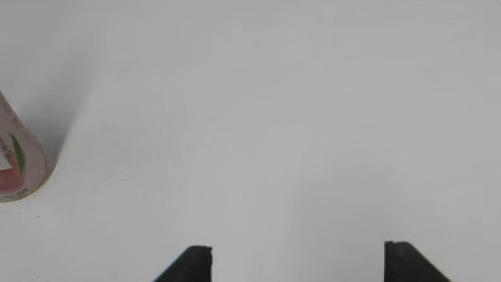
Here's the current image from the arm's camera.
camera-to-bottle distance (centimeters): 39.3
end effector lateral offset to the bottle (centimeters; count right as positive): -22.7
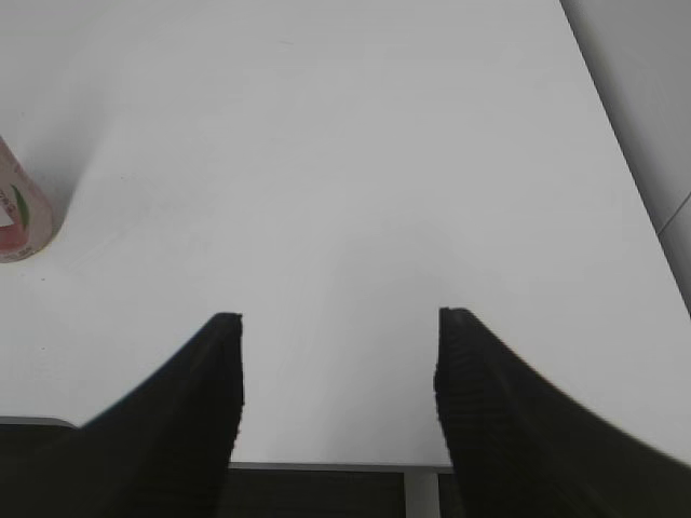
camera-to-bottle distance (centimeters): 38.5
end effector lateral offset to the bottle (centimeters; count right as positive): -22.4
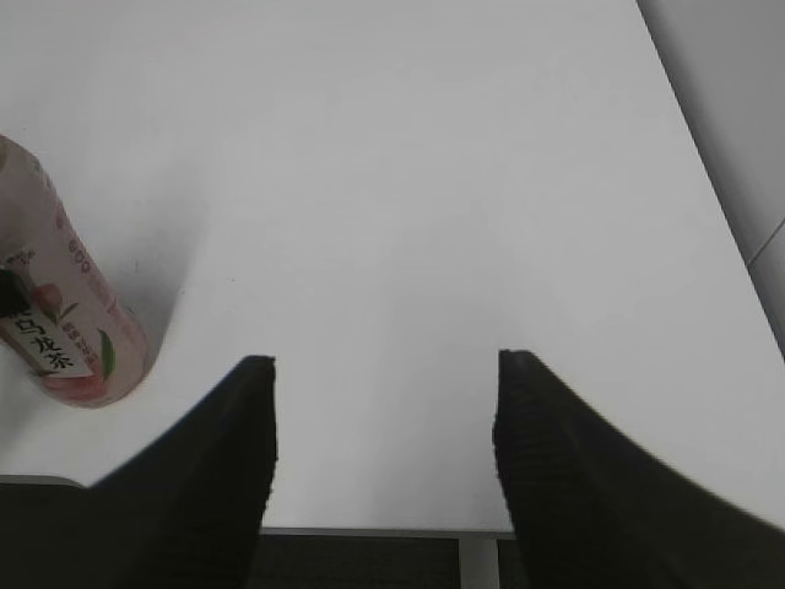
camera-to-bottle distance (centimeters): 30.2
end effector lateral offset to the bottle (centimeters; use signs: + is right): -15.9
